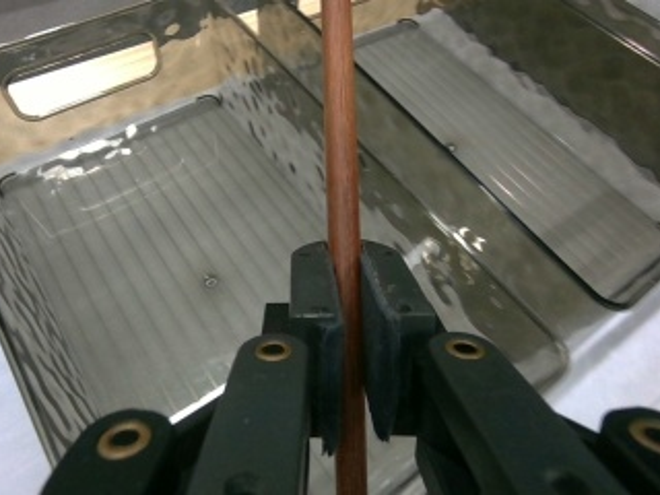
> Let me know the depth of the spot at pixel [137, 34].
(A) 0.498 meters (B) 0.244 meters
B
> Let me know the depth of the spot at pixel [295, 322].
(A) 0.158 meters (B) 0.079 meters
B
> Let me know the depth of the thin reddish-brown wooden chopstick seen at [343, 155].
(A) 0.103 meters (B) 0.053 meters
A
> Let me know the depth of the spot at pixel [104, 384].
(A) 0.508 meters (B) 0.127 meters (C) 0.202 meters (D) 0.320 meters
C
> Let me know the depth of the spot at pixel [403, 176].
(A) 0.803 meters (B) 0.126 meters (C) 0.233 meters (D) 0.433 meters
C
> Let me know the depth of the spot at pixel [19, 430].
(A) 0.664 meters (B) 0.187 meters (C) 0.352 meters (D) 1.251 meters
B
